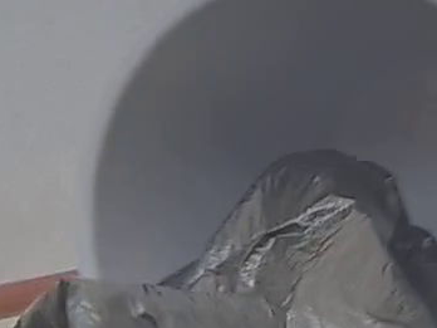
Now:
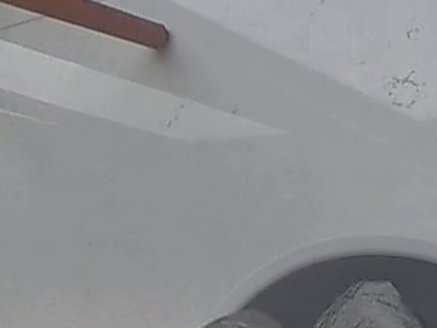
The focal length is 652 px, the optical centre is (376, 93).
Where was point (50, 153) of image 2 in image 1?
out of view
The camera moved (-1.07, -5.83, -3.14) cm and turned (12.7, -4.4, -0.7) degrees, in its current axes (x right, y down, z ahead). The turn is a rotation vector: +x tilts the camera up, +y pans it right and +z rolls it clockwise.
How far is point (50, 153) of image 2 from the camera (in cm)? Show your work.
Match in image 1: out of view, so can't triangulate
Depth ≈ 71.6 cm
